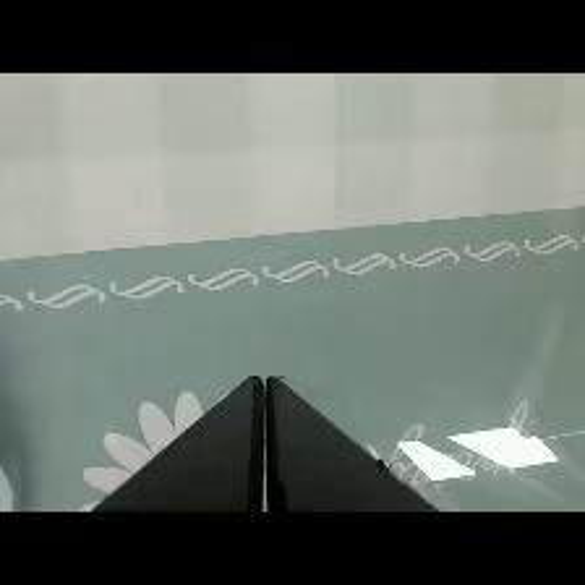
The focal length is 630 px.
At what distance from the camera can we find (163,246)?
27.4cm

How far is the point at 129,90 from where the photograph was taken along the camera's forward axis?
0.829ft

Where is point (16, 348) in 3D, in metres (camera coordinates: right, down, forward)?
(-0.110, 0.020, 0.271)

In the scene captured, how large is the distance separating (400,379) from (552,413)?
0.320 ft

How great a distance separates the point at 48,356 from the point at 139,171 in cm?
9.1

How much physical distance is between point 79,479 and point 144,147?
0.156 metres

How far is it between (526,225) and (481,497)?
0.505ft

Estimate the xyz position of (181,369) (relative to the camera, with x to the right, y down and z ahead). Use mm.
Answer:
(-42, 31, 292)

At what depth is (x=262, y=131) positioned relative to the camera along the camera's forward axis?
0.889ft

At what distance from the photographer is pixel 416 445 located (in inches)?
13.17

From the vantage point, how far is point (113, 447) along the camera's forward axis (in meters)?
0.294

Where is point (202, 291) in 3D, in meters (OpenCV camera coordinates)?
(-0.032, -0.005, 0.284)

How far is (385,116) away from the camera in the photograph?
28.3cm

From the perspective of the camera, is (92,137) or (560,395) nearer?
(92,137)

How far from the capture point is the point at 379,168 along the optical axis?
0.289 m

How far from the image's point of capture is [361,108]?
279mm

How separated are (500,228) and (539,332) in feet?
0.212

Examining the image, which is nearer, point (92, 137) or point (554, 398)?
point (92, 137)

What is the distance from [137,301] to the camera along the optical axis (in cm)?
27.8

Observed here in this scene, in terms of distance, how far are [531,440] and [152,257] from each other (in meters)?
0.233
